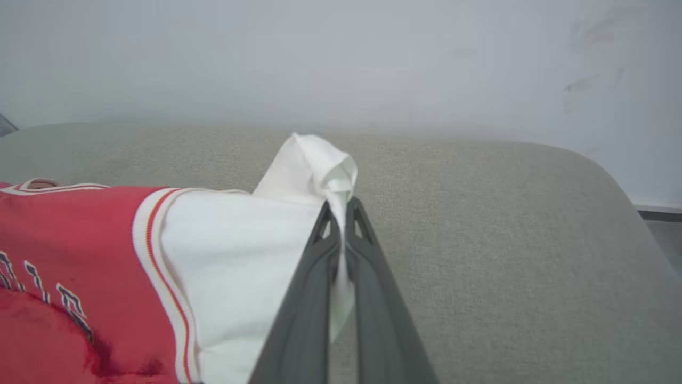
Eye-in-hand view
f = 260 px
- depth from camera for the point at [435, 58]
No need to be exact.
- 43 cm
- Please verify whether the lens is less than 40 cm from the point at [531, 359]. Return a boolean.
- true
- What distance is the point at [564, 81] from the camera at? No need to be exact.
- 43 cm
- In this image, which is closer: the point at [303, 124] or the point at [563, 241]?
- the point at [563, 241]
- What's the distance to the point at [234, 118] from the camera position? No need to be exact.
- 59 cm
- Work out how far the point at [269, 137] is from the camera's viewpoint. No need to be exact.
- 40 cm
